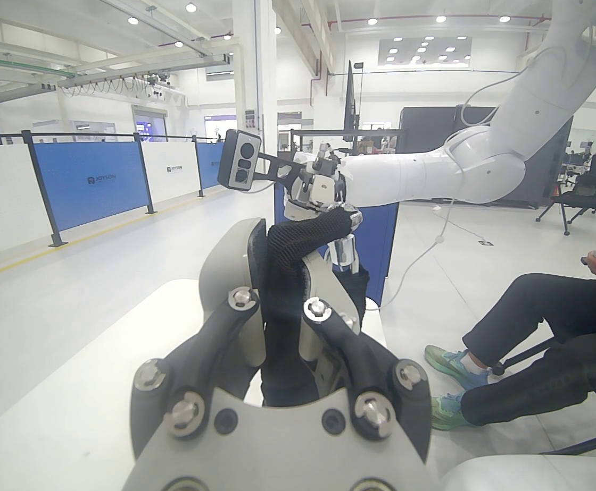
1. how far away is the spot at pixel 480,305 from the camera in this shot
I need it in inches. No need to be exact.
I'd estimate 69 in.
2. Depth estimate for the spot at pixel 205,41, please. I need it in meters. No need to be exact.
Estimated at 4.68 m.
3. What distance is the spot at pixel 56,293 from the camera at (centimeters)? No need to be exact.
It's about 174 cm away.
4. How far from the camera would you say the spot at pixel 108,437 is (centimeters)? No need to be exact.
Maybe 32 cm.
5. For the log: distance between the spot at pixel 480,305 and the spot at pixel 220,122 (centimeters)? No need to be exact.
About 626 cm, straight-line.
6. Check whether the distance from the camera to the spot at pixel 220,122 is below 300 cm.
no
